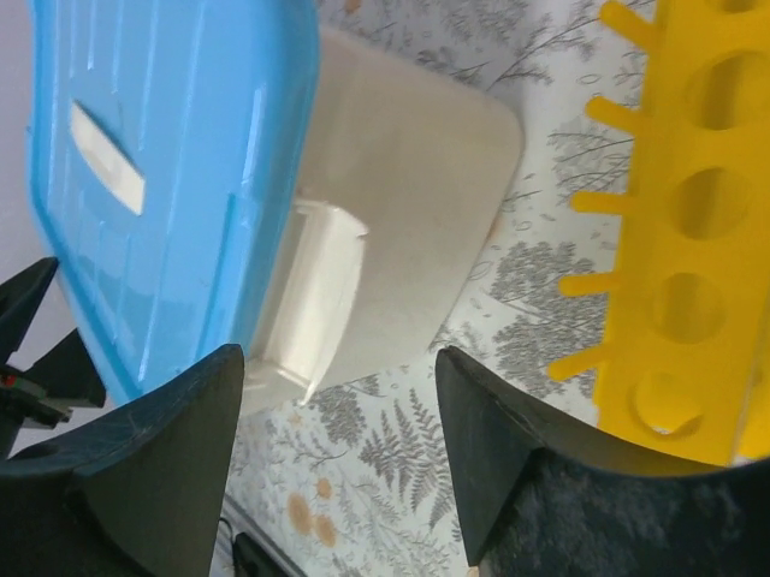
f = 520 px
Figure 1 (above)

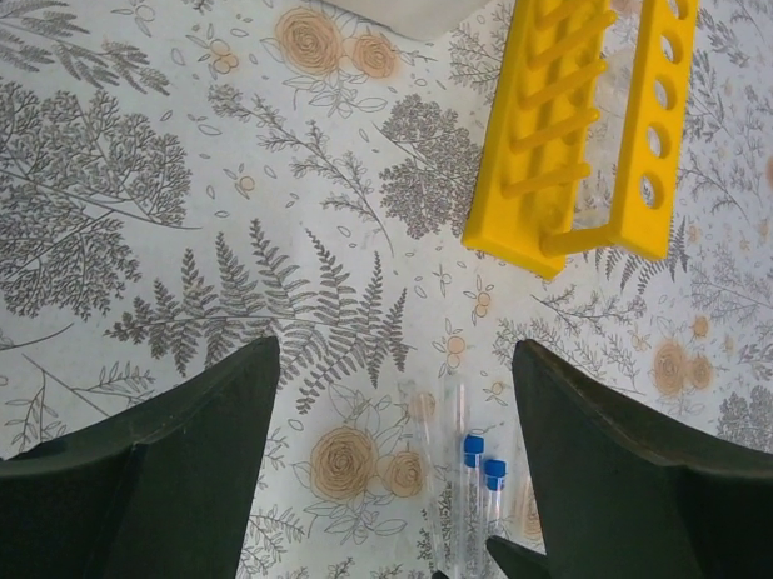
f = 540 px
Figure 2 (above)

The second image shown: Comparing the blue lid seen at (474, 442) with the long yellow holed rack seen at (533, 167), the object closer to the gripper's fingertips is the blue lid.
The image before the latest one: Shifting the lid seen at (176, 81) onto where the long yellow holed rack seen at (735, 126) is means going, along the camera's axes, 7 in to the right, 1 in down and 2 in back.
